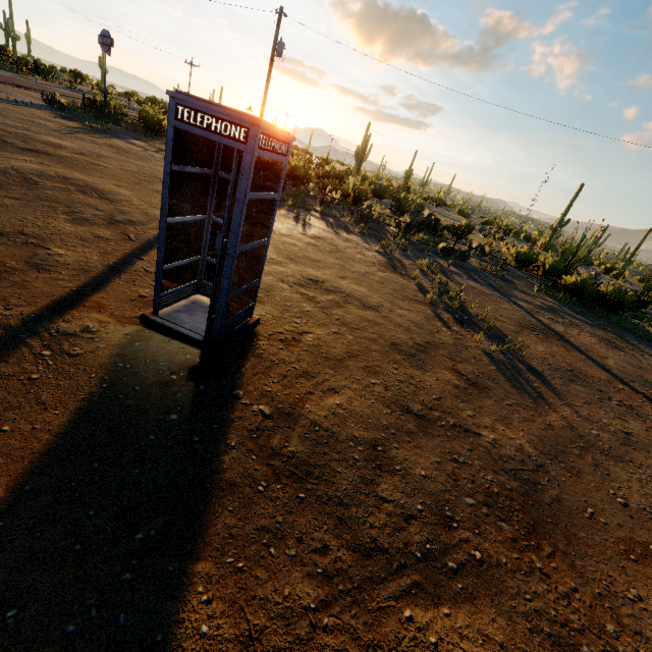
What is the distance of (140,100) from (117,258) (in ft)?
167

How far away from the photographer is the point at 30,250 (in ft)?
16.7

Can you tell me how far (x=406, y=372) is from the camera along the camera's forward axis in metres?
5.36

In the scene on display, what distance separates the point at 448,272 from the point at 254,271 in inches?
447

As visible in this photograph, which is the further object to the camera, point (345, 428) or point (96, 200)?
point (96, 200)

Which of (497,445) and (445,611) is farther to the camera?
(497,445)

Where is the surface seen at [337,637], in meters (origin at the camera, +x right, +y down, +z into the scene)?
(0.08, 1.99, 2.09)

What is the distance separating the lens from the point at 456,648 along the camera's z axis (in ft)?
7.27

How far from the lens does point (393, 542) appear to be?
2.75 m

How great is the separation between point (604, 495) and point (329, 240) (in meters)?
10.1

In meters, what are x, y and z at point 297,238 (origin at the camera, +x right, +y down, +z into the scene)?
(-0.94, -2.93, 10.95)

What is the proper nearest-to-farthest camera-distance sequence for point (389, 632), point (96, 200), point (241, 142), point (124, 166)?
point (389, 632) → point (241, 142) → point (96, 200) → point (124, 166)

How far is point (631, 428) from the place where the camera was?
6070 mm

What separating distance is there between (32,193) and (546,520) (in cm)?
1070

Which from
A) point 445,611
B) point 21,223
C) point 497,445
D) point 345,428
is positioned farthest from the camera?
point 21,223

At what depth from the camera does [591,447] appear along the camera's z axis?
16.7ft

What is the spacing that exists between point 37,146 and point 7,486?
1258cm

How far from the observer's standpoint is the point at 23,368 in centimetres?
315

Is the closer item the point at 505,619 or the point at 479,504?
the point at 505,619

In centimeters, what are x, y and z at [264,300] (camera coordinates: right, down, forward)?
(-116, -49, 611)

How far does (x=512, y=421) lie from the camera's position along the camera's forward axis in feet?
16.7

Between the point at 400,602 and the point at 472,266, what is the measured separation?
1727 cm

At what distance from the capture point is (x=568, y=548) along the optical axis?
3.29 metres
